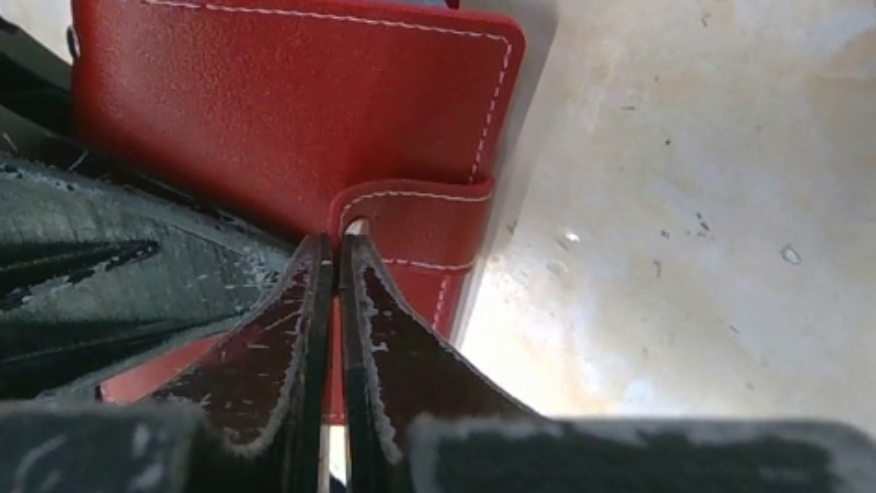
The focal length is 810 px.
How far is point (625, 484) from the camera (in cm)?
3.2
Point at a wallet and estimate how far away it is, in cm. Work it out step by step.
Pixel: (292, 79)
Edge pixels: (75, 65), (493, 155)
Size in pixels = √((493 - 75)² + (155 - 65)²) = 428 px
Physical size ≈ 7.7 cm
Depth = focal length × physical size / size in pixels = 810 × 7.7 / 428 = 14.6 cm
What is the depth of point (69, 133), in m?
0.160
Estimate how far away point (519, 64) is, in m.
0.141
